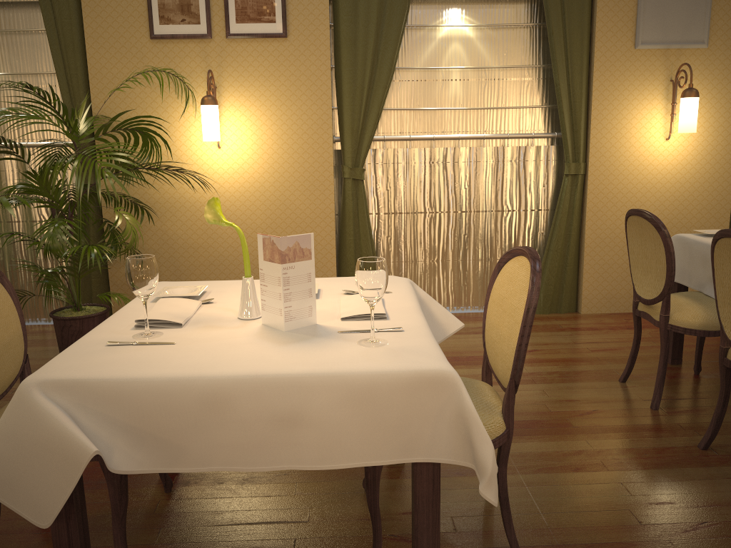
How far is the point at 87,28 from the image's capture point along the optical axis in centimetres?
425

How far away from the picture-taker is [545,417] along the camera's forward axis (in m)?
2.99

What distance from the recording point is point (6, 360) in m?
2.06

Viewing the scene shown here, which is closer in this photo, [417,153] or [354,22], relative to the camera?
[354,22]

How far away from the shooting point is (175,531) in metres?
2.15

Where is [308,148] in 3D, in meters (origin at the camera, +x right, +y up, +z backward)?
(-0.41, 0.88, -4.47)

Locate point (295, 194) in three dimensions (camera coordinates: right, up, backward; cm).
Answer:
(-50, 57, -453)

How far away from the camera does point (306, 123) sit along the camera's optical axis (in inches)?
174

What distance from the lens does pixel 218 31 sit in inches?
169

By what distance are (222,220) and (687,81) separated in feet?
12.8

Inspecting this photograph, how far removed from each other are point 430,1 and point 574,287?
235 cm

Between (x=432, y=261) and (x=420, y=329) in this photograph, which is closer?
(x=420, y=329)

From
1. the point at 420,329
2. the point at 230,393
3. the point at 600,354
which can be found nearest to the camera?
the point at 230,393

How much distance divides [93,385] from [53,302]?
12.3ft

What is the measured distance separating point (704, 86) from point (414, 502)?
13.6ft

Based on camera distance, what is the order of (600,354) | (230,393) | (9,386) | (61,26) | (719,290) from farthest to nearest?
(61,26)
(600,354)
(719,290)
(9,386)
(230,393)

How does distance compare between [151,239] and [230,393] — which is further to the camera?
[151,239]

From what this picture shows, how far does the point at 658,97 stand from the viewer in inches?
177

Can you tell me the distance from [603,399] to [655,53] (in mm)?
2646

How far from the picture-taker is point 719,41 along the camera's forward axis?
4436mm

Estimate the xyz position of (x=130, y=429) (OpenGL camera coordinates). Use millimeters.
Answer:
(-557, -369, -1499)

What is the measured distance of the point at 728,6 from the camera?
4.39 meters

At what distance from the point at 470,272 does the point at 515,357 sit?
306 centimetres
